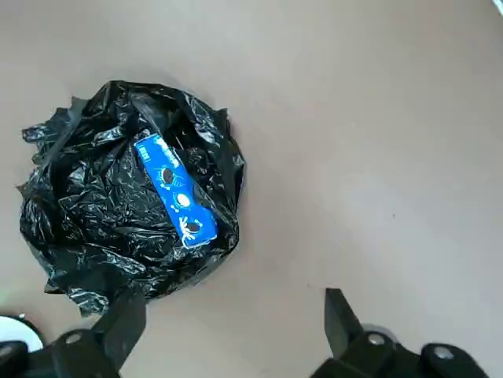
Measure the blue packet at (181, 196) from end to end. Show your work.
Actual size ≈ 17.6 cm
Edges: (151, 135), (204, 243)
Size in pixels = √((204 − 151)² + (243 − 135)²) = 120 px
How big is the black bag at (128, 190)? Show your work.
Actual size ≈ 35.6 cm
Edges: (21, 230), (239, 151)
Size in pixels = √((239 − 21)² + (230 − 151)²) = 232 px
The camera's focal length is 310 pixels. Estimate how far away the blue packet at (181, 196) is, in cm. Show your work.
Distance = focal length × actual size / size in pixels = 310 × 17.6 / 120 = 45.5 cm
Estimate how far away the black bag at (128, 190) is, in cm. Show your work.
Distance = focal length × actual size / size in pixels = 310 × 35.6 / 232 = 47.6 cm
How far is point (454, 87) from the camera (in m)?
0.464
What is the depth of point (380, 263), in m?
0.543
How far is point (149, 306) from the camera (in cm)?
56.7
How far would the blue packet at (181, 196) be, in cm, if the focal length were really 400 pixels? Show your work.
Distance = focal length × actual size / size in pixels = 400 × 17.6 / 120 = 58.7 cm
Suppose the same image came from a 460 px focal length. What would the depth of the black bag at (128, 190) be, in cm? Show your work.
Distance = focal length × actual size / size in pixels = 460 × 35.6 / 232 = 70.6 cm
